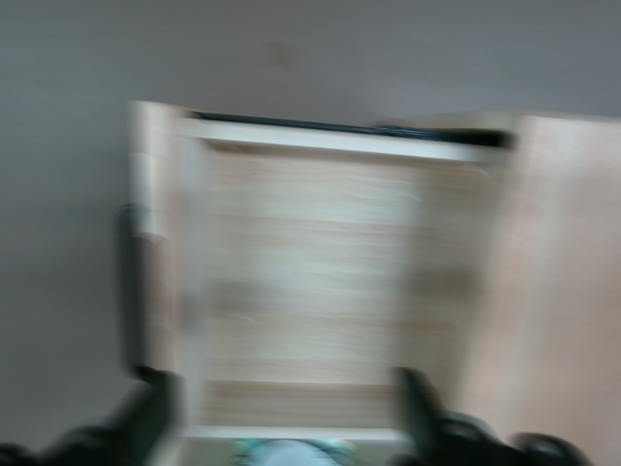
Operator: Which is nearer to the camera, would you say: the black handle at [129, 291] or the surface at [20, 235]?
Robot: The black handle at [129, 291].
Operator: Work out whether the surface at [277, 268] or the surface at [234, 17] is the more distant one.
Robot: The surface at [234, 17].
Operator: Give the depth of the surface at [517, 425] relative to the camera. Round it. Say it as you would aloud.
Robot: Thirty-one centimetres.
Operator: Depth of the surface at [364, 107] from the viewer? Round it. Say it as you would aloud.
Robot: Fifty-five centimetres.
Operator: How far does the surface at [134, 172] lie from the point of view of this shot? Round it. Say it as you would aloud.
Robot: Fifty-five centimetres.
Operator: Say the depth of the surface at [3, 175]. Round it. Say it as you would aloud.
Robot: Fifty-four centimetres.
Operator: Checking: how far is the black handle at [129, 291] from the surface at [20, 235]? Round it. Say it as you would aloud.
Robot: Thirty-seven centimetres.
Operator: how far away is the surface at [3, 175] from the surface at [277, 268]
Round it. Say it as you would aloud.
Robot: Forty-five centimetres.
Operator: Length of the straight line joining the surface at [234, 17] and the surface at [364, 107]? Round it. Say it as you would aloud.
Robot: Twenty-one centimetres.
